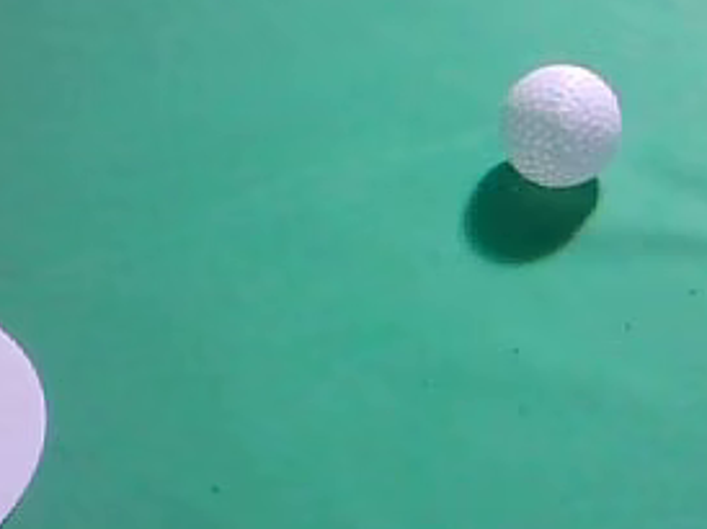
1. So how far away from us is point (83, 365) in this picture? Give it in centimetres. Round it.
39 cm
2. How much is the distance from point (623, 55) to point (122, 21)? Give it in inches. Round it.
8 in
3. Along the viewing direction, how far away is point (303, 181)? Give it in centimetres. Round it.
44 cm
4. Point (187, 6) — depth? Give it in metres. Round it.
0.52 m
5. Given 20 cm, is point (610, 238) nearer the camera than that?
no
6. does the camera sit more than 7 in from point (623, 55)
yes
